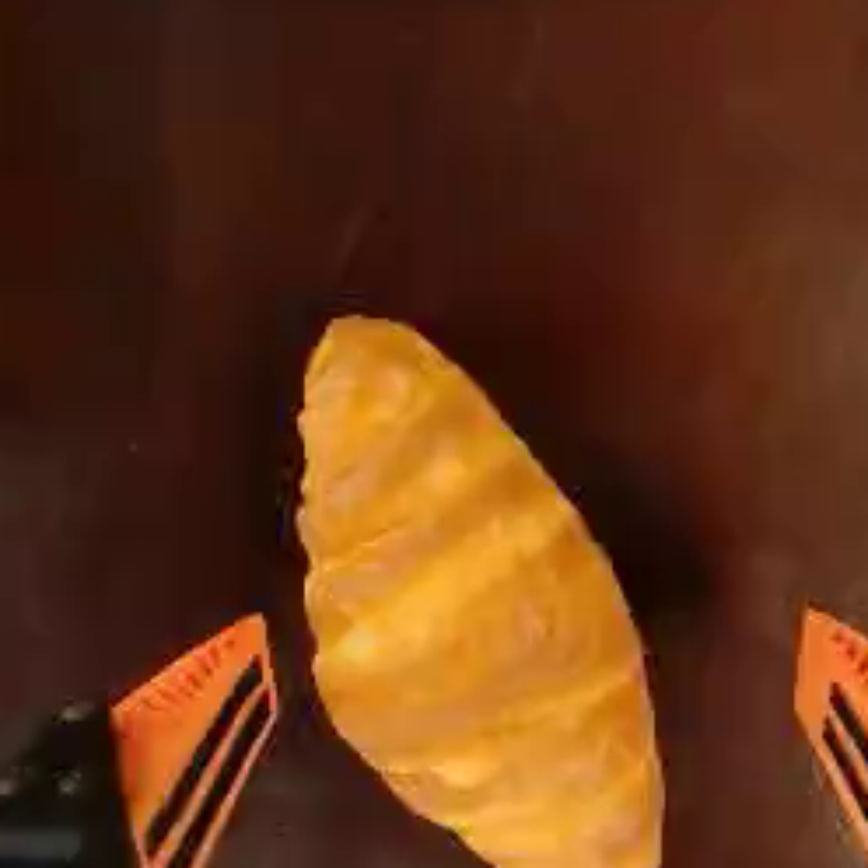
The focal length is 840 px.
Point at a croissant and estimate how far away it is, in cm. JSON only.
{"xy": [484, 614], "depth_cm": 15.9}
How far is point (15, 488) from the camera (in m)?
0.199
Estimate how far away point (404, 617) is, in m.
0.159
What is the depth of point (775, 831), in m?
0.213
